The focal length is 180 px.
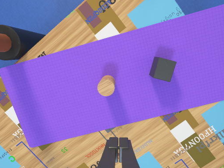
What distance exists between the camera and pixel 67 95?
511 mm

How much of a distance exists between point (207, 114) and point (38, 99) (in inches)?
19.10

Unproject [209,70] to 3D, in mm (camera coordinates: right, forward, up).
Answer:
(264, 484, 36)

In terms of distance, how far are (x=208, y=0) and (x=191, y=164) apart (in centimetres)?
105.9

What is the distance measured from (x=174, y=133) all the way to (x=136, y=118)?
0.400ft

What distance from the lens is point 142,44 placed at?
479mm

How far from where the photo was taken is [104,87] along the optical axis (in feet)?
1.387

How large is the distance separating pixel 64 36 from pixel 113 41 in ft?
0.430

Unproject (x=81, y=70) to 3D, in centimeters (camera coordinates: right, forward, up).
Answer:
(-8.3, 49.7, 3.8)

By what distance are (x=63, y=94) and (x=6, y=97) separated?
0.165 metres

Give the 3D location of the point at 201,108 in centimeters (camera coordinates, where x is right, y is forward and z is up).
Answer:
(25.3, 50.4, -6.9)

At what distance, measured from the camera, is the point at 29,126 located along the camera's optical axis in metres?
0.532

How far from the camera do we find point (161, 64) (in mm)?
424

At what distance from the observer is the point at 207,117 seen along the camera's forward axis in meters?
0.508

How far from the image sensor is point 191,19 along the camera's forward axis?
0.464 meters

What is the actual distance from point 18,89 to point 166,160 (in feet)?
1.591

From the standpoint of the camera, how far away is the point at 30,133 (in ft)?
1.757

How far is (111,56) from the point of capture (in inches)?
19.20
